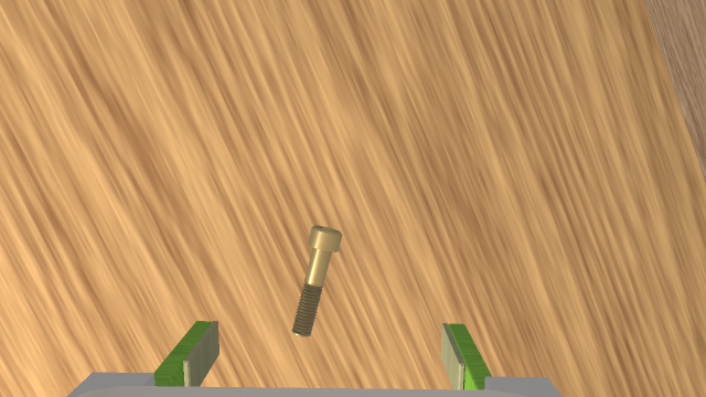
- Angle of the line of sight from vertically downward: 8°
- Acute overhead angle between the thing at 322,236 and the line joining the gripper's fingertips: 76°
